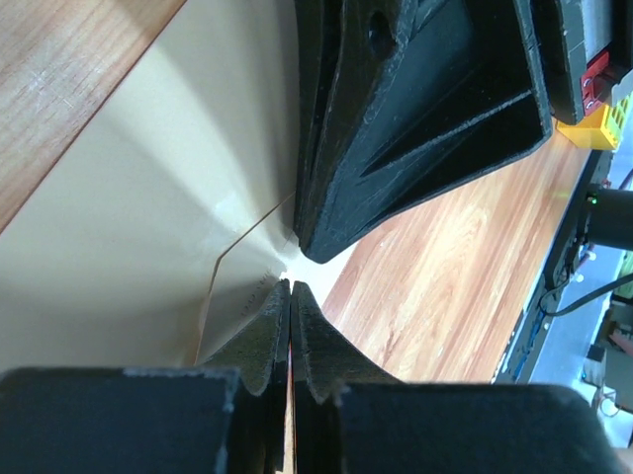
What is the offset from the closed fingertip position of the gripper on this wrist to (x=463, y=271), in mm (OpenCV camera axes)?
(104, 3, 133)

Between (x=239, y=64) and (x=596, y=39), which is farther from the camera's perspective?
(x=239, y=64)

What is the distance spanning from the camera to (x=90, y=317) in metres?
0.10

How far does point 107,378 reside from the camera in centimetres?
3.3

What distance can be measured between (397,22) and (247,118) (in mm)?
59

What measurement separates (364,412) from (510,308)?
1.281ft

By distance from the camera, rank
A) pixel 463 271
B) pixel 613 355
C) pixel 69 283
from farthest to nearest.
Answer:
pixel 613 355, pixel 463 271, pixel 69 283

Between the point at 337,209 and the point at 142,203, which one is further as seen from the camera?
the point at 337,209

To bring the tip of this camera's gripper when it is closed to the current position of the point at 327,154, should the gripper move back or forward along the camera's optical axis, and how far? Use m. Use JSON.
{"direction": "back", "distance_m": 0.034}

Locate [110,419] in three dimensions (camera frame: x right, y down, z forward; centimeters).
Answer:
(-1.5, 1.4, 3.1)

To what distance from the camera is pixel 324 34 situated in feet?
0.34

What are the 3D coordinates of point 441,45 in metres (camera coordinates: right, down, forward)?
(0.029, -0.045, 0.102)

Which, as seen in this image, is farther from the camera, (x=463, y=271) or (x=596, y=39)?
(x=463, y=271)

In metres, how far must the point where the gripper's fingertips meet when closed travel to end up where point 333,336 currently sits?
0.05

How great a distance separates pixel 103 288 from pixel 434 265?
7.38 inches

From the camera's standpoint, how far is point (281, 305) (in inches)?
4.59

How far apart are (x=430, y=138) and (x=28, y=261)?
10.2 cm

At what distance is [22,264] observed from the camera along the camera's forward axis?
89 mm

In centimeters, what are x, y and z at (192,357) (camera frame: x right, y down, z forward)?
(-3.8, 3.7, 12.9)

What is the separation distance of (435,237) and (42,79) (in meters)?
0.20

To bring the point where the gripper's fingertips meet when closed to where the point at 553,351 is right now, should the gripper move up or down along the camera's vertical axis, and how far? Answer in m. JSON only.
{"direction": "down", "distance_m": 0.129}

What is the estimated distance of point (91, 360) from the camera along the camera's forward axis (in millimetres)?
105

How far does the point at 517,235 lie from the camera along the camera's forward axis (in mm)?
353

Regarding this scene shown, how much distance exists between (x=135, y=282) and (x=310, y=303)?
4.7 centimetres

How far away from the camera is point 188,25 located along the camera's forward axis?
107 mm

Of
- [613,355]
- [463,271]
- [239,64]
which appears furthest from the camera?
[613,355]

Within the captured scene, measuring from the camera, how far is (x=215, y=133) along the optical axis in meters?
0.12
